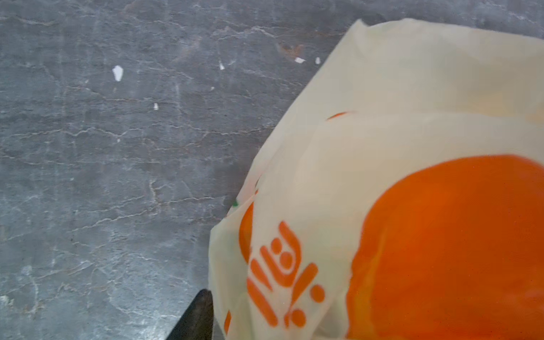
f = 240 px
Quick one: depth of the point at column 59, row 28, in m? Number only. 0.159
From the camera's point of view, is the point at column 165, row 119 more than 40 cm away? No.
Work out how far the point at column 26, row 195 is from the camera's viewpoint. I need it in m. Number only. 0.146
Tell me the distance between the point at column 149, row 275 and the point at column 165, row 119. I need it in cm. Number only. 9.7
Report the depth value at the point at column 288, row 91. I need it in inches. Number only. 7.1
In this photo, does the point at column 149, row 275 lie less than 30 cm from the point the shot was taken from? Yes.
